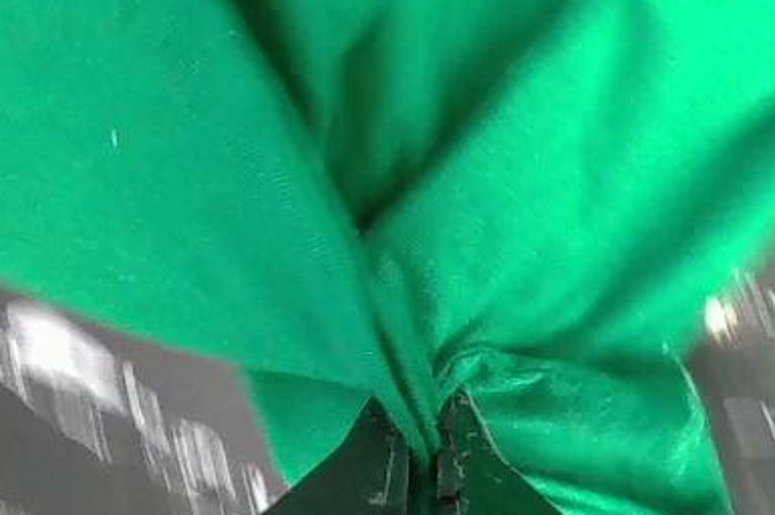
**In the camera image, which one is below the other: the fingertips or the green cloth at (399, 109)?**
the fingertips

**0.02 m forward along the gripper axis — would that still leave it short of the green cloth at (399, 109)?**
yes

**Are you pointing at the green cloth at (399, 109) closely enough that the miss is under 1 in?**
no

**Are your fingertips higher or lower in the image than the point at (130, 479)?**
higher

